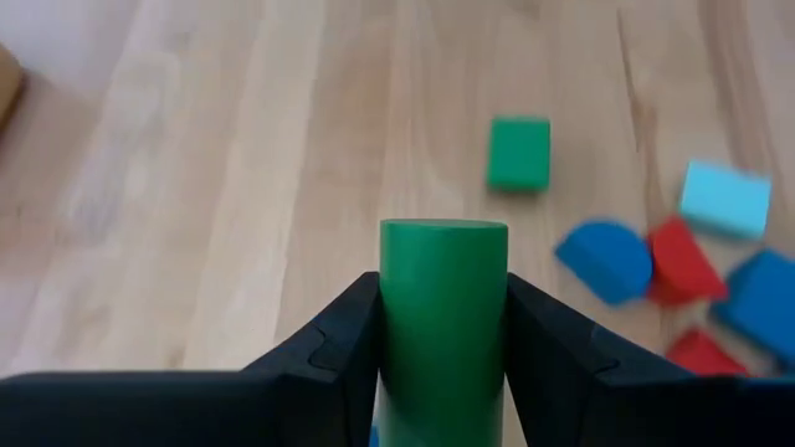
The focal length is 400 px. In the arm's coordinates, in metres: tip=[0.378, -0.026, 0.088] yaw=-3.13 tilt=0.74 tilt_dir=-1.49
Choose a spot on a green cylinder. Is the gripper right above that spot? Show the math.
Green cylinder: pixel (442, 255)
Going straight down, the gripper lands at: (438, 297)
Error right in the picture ≈ 0.000 m
Error up in the picture ≈ 0.001 m
Picture right, in the arm's axes = (cos(yaw), sin(yaw)) = (cos(-3.13), sin(-3.13)) = (-1.000, -0.012)
Picture up, in the arm's axes = (-sin(yaw), cos(yaw)) = (0.012, -1.000)
Move = error right × picture right + error up × picture up = 0.000 × (-1.000, -0.012) + 0.001 × (0.012, -1.000) = (0.000, -0.001) m
New position = tip + move = (0.378, -0.026) + (0.000, -0.001) = (0.378, -0.027) m
Distance to move = √(0.000² + (-0.001)²) = 0.001 m
Lined up (within 0.02 m)? 0.001 < 0.02, so yes
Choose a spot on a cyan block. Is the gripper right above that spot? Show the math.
Cyan block: pixel (724, 204)
Going straight down, the gripper lands at: (438, 297)
Error right in the picture ≈ 0.137 m
Error up in the picture ≈ 0.056 m
Picture right, in the arm's axes = (cos(yaw), sin(yaw)) = (cos(-3.13), sin(-3.13)) = (-1.000, -0.012)
Picture up, in the arm's axes = (-sin(yaw), cos(yaw)) = (0.012, -1.000)
Move = error right × picture right + error up × picture up = 0.137 × (-1.000, -0.012) + 0.056 × (0.012, -1.000) = (-0.136, -0.058) m
New position = tip + move = (0.378, -0.026) + (-0.136, -0.058) = (0.242, -0.084) m
Distance to move = √((-0.136)² + (-0.058)²) = 0.148 m
Lined up (within 0.02 m)? 0.148 ≥ 0.02, so no
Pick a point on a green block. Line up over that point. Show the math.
Green block: pixel (519, 134)
Going straight down, the gripper lands at: (438, 297)
Error right in the picture ≈ 0.046 m
Error up in the picture ≈ 0.097 m
Picture right, in the arm's axes = (cos(yaw), sin(yaw)) = (cos(-3.13), sin(-3.13)) = (-1.000, -0.012)
Picture up, in the arm's axes = (-sin(yaw), cos(yaw)) = (0.012, -1.000)
Move = error right × picture right + error up × picture up = 0.046 × (-1.000, -0.012) + 0.097 × (0.012, -1.000) = (-0.045, -0.098) m
New position = tip + move = (0.378, -0.026) + (-0.045, -0.098) = (0.333, -0.124) m
Distance to move = √((-0.045)² + (-0.098)²) = 0.108 m
Lined up before moving (within 0.02 m)? 0.108 ≥ 0.02, so no
